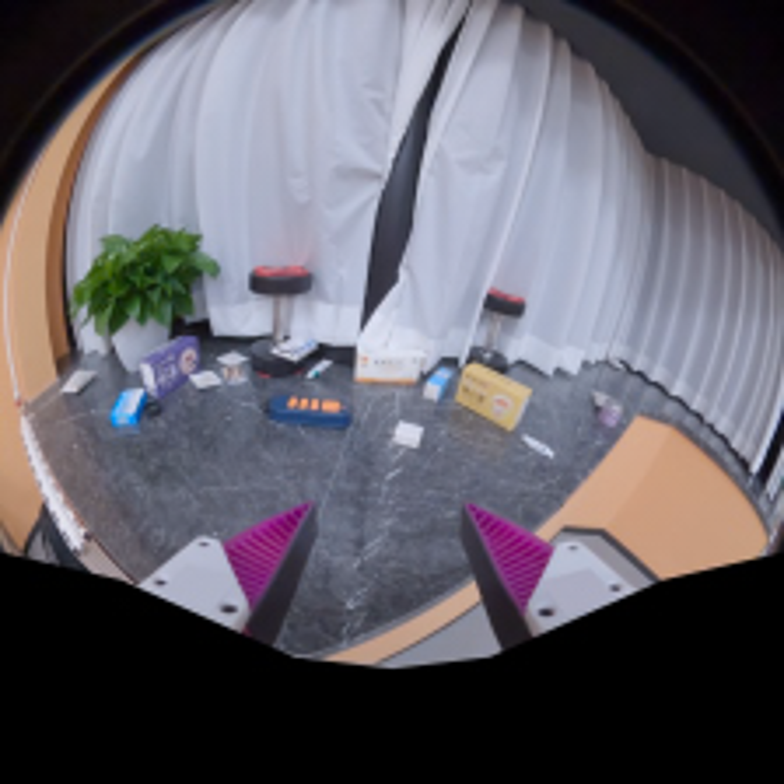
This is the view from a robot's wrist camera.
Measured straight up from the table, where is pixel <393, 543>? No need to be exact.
Relative to the table, the height of pixel <393, 543> is 0 inches.
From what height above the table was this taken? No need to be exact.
The lens's height over the table is 15 inches.
